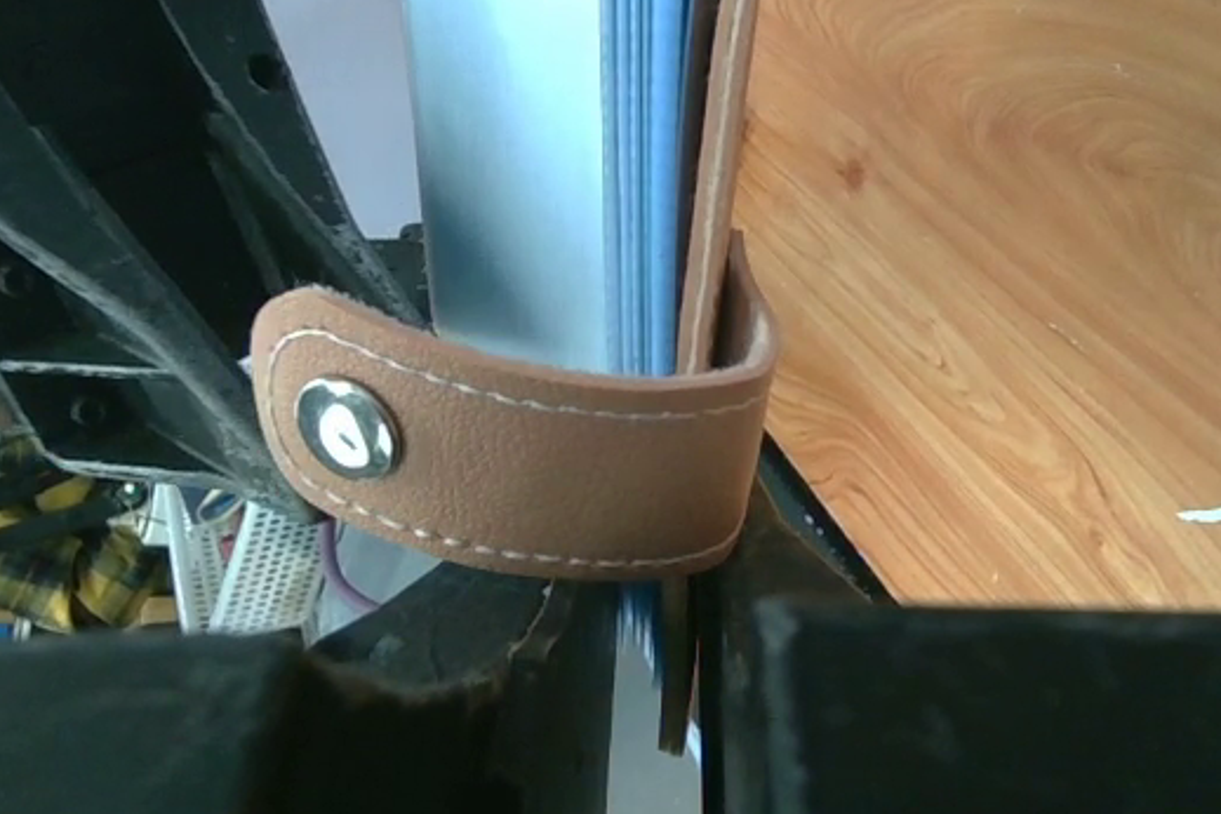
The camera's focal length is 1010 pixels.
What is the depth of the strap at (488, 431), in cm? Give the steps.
True size ~ 4.5 cm
Edge pixels: (277, 457), (765, 398)
Size in pixels = sqrt((765 - 277)**2 + (457 - 398)**2) = 492 px
Distance from the camera = focal length * true size / size in pixels = 1010 * 4.5 / 492 = 9.2 cm
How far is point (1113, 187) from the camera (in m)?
0.33
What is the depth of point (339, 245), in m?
0.19
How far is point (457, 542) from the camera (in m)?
0.09
